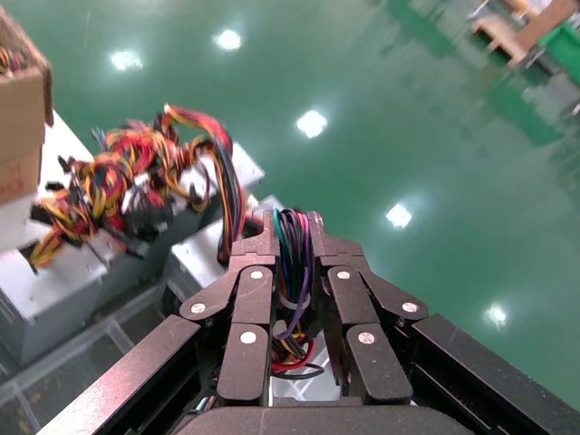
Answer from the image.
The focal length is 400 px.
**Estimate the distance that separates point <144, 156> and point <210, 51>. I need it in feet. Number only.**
6.9

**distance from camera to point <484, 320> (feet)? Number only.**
6.3

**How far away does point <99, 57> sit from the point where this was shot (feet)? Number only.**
6.2

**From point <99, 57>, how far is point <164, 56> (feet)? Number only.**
1.2

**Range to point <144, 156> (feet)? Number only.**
1.5

